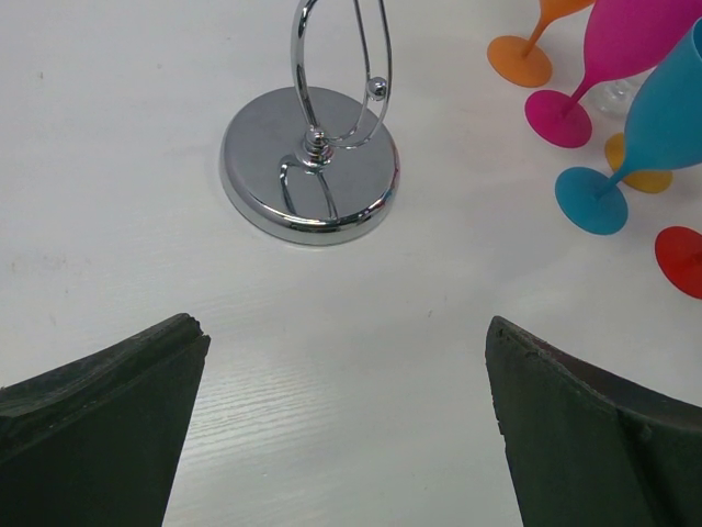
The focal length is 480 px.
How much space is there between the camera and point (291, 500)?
0.289 metres

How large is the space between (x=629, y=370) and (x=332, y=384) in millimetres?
241

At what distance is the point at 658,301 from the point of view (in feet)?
1.344

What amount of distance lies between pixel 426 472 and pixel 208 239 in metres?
0.223

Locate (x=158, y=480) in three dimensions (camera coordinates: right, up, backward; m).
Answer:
(-0.048, -0.053, -0.116)

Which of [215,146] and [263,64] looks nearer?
[215,146]

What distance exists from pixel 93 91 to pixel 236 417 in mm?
286

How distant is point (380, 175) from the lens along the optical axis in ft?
1.264

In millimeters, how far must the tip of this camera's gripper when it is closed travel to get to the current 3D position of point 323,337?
191

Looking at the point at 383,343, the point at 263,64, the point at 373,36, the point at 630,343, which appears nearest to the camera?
the point at 383,343

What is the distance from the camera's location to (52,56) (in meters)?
0.394

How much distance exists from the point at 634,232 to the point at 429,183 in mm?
202

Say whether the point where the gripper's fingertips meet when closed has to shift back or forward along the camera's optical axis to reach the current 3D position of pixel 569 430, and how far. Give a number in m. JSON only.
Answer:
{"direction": "back", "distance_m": 0.063}

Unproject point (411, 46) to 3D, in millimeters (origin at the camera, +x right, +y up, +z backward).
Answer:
(62, 221, -485)

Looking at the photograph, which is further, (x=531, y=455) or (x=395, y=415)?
(x=395, y=415)

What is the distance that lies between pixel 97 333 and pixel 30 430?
0.265 meters

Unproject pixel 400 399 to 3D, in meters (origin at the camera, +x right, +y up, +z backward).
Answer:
(0.035, -0.094, -0.329)

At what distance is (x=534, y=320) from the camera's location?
1.238 feet

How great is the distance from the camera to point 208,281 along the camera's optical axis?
0.338 metres

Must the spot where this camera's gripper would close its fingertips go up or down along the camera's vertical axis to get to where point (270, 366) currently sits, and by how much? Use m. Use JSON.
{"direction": "down", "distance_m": 0.051}

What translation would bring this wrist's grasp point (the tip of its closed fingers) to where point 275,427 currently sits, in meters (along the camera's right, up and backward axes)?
(-0.046, -0.087, -0.156)

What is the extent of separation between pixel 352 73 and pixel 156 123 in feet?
0.607

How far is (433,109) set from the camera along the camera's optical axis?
0.454 meters

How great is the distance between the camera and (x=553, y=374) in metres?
0.094

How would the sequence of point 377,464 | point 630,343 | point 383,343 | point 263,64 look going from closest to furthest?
point 377,464
point 383,343
point 630,343
point 263,64

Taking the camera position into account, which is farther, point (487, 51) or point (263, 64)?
point (487, 51)

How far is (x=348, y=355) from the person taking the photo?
335mm
